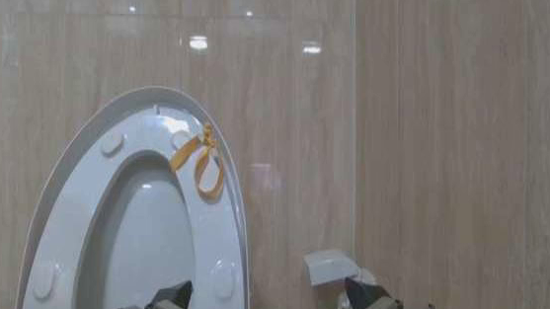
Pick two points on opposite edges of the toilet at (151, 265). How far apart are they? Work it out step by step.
Actual span ≈ 38.6 cm
Edges: (26, 247), (247, 279)
Apparent span = √((247 - 26)² + (279 - 247)²) = 223 px
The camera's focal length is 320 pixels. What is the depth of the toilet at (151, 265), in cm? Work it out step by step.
Depth = focal length × actual span / apparent span = 320 × 38.6 / 223 = 55.4 cm
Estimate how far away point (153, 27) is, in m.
0.870
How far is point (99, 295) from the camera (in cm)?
57.6
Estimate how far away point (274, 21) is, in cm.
88.0
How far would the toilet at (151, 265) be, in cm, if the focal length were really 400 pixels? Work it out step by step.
Depth = focal length × actual span / apparent span = 400 × 38.6 / 223 = 69.2 cm
